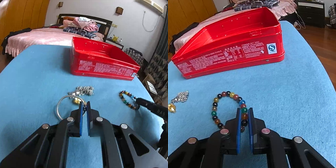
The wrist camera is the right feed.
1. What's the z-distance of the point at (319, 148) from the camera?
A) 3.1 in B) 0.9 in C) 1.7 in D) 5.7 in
A)
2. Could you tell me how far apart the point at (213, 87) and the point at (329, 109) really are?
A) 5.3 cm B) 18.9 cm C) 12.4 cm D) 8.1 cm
B)
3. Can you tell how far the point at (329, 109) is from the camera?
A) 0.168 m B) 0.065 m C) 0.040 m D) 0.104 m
D)
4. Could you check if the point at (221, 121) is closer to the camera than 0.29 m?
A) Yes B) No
A)
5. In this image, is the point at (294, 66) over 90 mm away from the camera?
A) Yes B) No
A)
